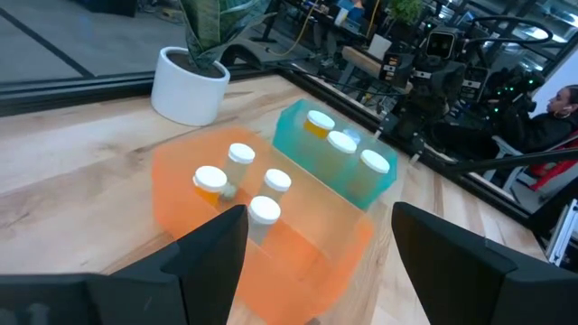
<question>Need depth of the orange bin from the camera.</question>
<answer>Depth: 29.7 centimetres.</answer>
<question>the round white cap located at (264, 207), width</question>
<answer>Probably around 2.6 centimetres.</answer>
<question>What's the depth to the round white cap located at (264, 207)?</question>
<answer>It's 24.3 centimetres away.</answer>
